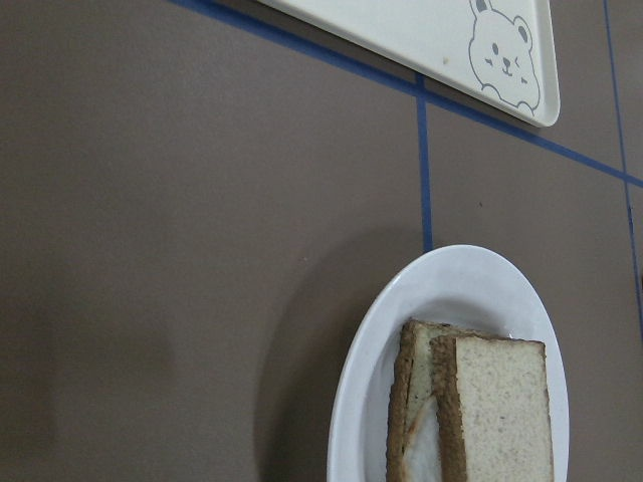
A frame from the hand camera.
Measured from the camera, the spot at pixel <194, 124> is 0.222 m away.
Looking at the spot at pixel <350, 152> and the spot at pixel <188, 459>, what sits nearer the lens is the spot at pixel <188, 459>.
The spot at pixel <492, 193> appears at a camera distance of 0.384 m.
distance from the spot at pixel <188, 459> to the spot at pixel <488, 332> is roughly 0.215 m
